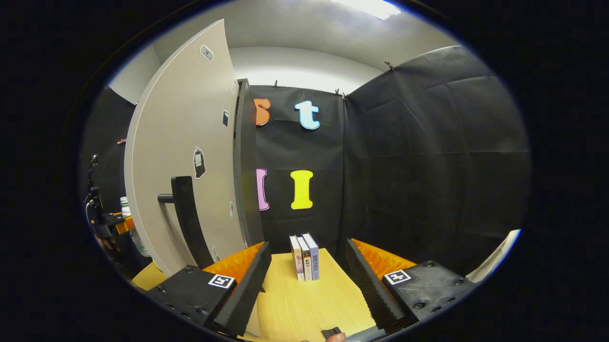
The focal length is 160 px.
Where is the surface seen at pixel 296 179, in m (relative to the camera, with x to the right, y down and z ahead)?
(-0.067, 0.039, 1.125)

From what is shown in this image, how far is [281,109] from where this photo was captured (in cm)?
108.4

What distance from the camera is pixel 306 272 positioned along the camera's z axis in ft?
1.917

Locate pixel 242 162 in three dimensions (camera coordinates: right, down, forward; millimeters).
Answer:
(-196, -43, 450)

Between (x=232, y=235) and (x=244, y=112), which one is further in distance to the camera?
(x=244, y=112)

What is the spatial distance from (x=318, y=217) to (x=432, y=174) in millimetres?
915

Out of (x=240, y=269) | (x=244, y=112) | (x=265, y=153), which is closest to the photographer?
(x=240, y=269)

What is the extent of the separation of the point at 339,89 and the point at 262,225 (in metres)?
1.576

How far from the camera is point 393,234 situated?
69.3 centimetres

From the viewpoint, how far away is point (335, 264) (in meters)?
0.718

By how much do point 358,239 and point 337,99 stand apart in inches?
54.87

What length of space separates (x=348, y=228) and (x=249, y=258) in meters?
1.200

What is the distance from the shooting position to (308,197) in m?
1.158

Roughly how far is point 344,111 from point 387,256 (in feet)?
4.670

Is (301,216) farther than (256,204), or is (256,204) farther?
(301,216)

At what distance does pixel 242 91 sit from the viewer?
42.0cm

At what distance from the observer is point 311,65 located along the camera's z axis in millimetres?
1198

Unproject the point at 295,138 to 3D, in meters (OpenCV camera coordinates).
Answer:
(-0.072, -0.307, 1.122)

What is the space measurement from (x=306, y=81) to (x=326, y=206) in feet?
4.253

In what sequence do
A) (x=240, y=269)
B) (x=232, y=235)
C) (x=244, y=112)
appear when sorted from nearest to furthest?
(x=240, y=269)
(x=232, y=235)
(x=244, y=112)

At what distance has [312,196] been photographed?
117.0 centimetres

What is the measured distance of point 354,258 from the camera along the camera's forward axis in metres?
0.107

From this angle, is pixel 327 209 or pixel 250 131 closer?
pixel 250 131
